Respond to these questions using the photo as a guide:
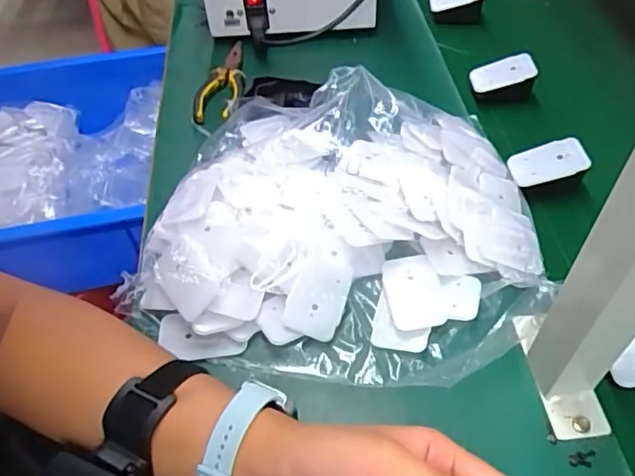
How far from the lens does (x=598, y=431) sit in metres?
0.375

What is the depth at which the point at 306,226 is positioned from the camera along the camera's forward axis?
0.446 metres

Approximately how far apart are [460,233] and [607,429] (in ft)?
0.591

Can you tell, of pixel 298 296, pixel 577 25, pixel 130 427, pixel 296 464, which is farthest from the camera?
pixel 577 25

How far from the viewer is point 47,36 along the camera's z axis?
7.496 ft

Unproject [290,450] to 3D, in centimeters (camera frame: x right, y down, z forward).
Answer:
(-1.4, 11.4, 29.4)

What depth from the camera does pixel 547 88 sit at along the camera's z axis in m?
0.757

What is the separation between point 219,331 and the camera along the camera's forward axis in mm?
430

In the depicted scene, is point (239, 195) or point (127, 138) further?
point (127, 138)

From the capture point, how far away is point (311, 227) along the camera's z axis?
17.59 inches

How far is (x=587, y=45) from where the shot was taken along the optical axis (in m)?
0.763

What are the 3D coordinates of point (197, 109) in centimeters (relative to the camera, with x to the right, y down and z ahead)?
(-13.3, -14.4, 61.9)

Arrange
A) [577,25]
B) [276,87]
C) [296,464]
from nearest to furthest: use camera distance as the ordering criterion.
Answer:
[296,464] → [276,87] → [577,25]

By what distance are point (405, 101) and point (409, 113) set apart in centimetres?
1.2

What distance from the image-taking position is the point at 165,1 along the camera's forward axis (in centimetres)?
136.9

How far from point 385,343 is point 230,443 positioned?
0.498 feet

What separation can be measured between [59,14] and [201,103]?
2106 mm

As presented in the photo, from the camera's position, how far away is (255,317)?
0.431 metres

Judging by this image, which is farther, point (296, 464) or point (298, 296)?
point (298, 296)

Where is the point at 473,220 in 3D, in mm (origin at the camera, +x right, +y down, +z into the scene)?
(130, -15, 453)

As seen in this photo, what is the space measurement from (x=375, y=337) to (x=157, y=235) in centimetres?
19.9

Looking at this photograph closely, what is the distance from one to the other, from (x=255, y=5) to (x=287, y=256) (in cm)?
40.4

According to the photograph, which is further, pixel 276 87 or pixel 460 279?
pixel 276 87
